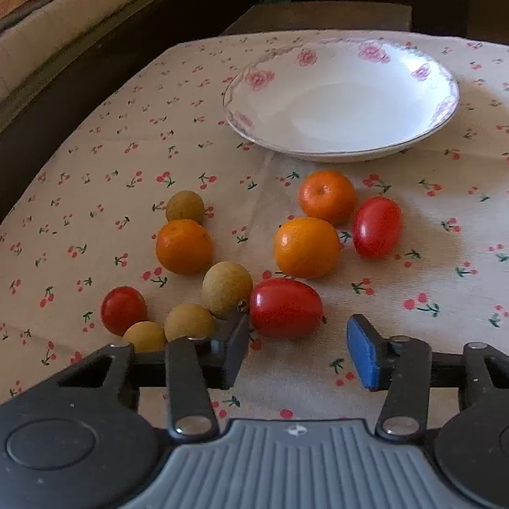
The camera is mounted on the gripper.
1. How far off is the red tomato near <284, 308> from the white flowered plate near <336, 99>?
About 202 mm.
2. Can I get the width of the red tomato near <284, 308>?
About 35 mm.
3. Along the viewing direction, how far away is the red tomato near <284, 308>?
About 165 mm.
